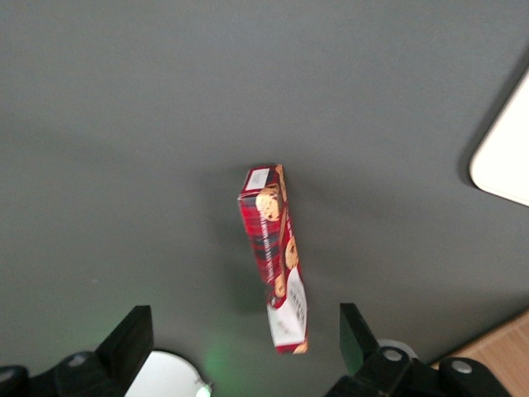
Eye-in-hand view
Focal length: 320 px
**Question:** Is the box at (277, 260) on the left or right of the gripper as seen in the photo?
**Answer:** Right

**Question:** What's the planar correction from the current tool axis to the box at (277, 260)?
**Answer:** Right 1.0 inches, down 1.6 inches

